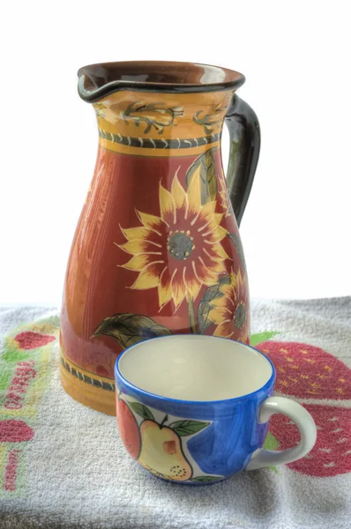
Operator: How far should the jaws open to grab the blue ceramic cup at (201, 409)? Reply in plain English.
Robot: roughly 0.088 m
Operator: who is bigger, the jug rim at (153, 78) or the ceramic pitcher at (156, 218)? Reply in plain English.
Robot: The ceramic pitcher, by longest dimension.
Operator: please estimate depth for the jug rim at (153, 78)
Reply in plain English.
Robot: The jug rim at (153, 78) sits about 0.861 m away.
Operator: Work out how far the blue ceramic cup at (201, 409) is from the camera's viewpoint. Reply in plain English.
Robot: Somewhere near 0.707 m.
